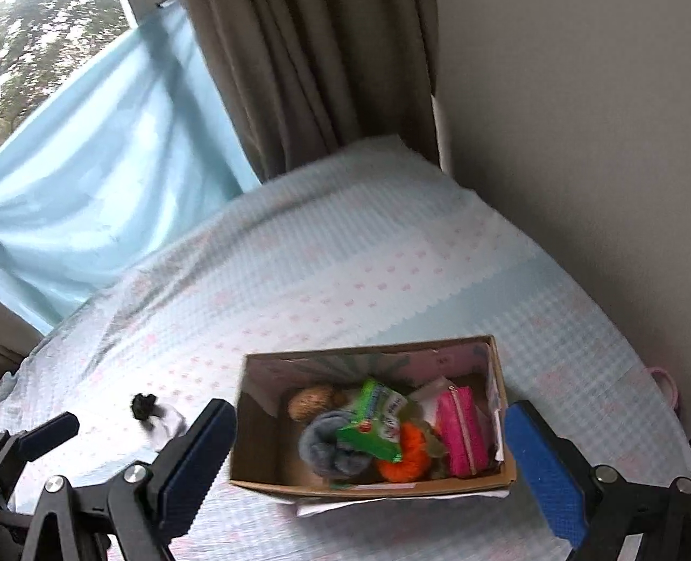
[INFO] the green packet near [375, 419]/the small black-and-white plush near [156, 414] closer to camera: green packet
[INFO] the brown ball near [312, 401]/the bed near [366, 277] closer to camera: brown ball
[INFO] the pink pouch near [460, 436]/the open cardboard box near [254, 427] closer to camera: pink pouch
[INFO] point [236, 154]/the grey rolled cloth near [328, 446] closer to camera: grey rolled cloth near [328, 446]
[INFO] point [208, 437]/point [598, 282] closer to camera: point [208, 437]
[INFO] point [237, 306]/point [353, 68] closer to camera: point [237, 306]
[INFO] sensor-to-point [407, 47] distance (m): 0.667
[INFO] point [293, 33] observed depth (m): 0.602
